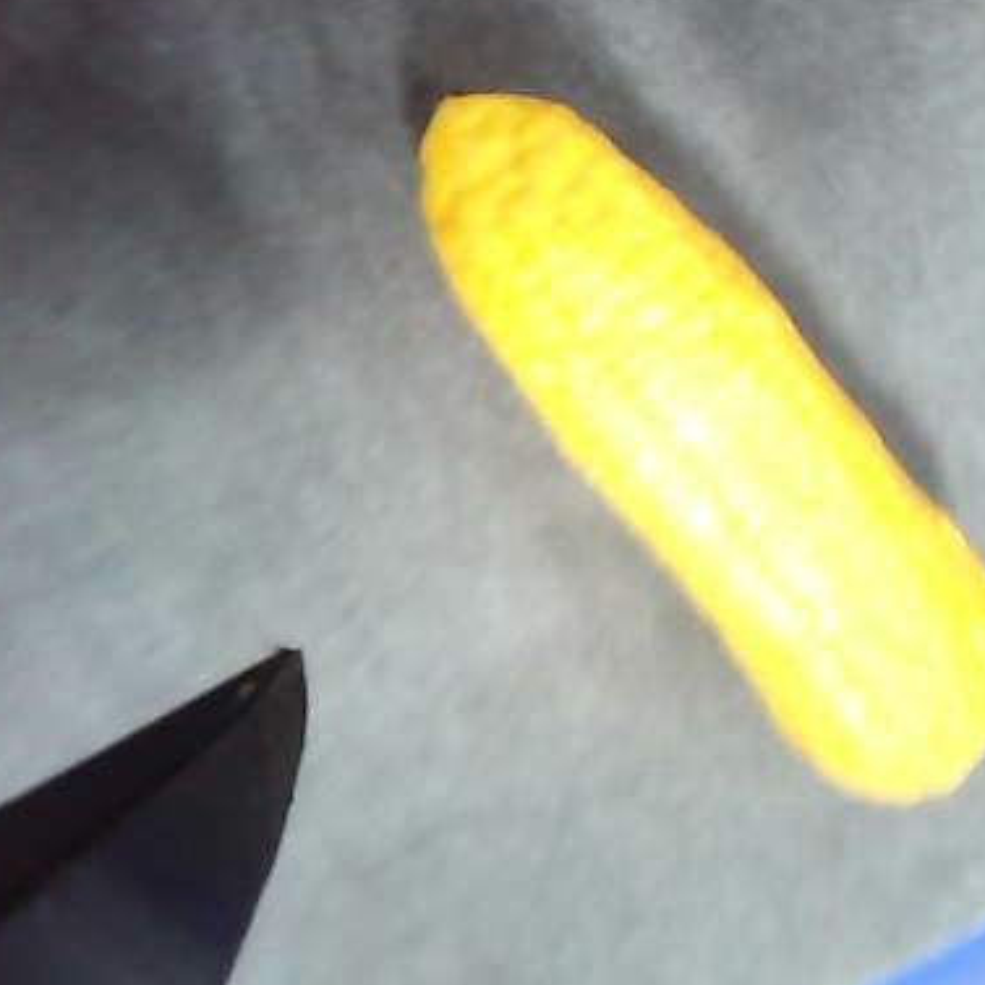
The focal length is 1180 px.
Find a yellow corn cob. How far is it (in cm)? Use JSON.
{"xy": [649, 348], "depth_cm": 16.3}
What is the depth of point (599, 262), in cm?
16.1
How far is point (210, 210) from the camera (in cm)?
17.6
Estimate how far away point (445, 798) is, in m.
0.21
